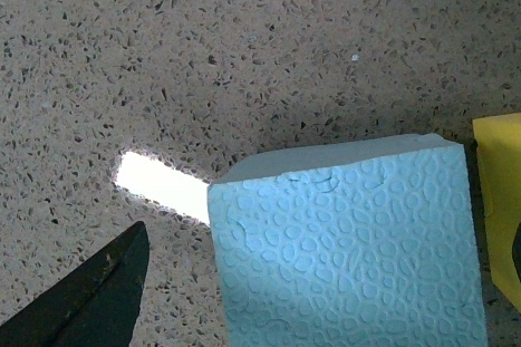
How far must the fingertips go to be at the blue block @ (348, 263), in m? 0.009 m, roughly.
